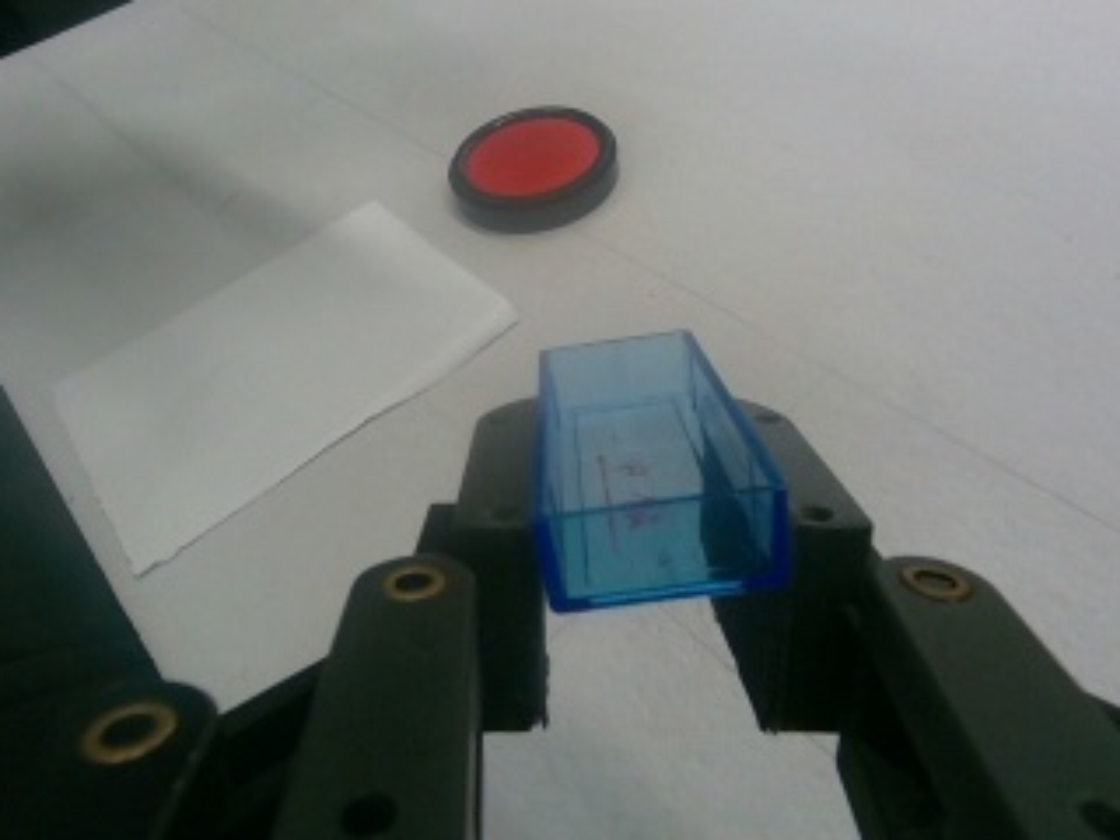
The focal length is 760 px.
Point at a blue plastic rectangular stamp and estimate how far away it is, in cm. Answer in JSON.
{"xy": [691, 547], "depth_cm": 7.6}
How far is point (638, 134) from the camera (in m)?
0.325
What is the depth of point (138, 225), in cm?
34.5
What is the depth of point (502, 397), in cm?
24.8
